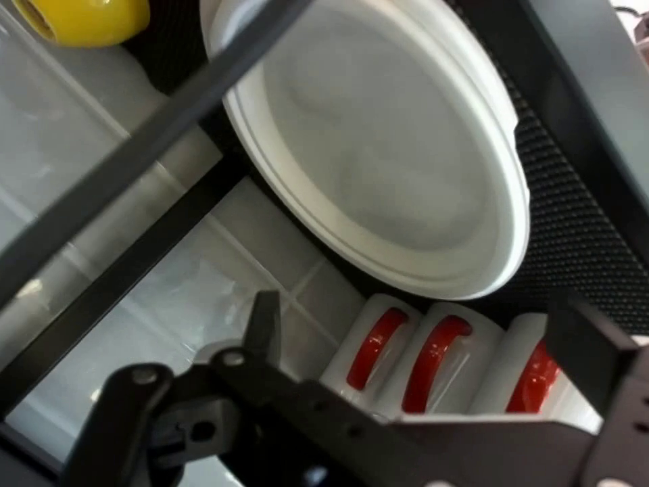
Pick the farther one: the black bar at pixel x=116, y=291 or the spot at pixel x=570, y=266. black bar at pixel x=116, y=291
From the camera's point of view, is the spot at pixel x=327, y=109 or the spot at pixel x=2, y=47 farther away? spot at pixel x=2, y=47
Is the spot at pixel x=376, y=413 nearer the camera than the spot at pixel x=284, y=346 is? yes
